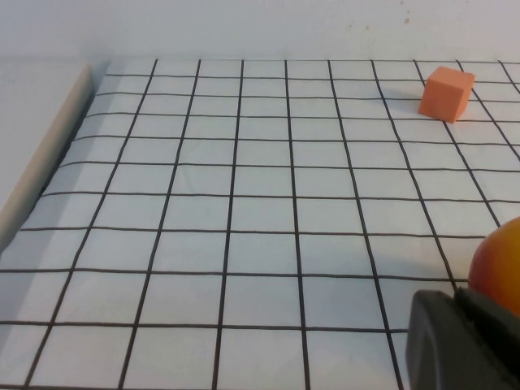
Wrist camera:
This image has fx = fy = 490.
Query: How far does the camera sit from the orange cube?
a. 0.724 m
b. 0.480 m
c. 0.211 m
d. 0.318 m
Result: b
Query: Tell me if the orange cube is wider than 0.03 m.
a. Yes
b. No
Result: a
Query: Work out how far the orange fruit is from the camera's viewpoint.
a. 1.013 m
b. 2.025 m
c. 0.507 m
d. 0.254 m
Result: d
